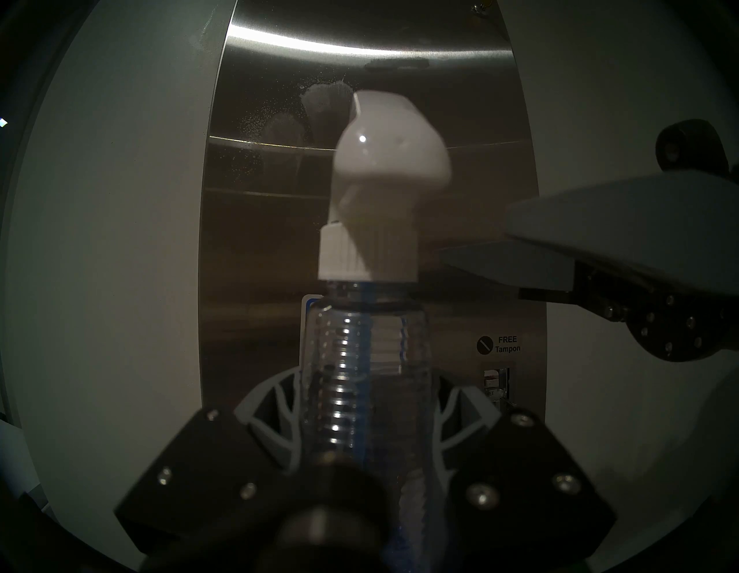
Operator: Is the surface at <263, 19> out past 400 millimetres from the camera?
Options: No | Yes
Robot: No
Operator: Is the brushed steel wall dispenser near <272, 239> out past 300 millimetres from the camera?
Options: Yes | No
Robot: No
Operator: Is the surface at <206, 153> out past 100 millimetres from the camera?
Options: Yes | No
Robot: Yes
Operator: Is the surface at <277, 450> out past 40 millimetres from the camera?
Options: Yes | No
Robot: Yes
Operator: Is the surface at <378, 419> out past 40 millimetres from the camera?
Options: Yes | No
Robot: Yes
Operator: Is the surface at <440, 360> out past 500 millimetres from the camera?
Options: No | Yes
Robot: No
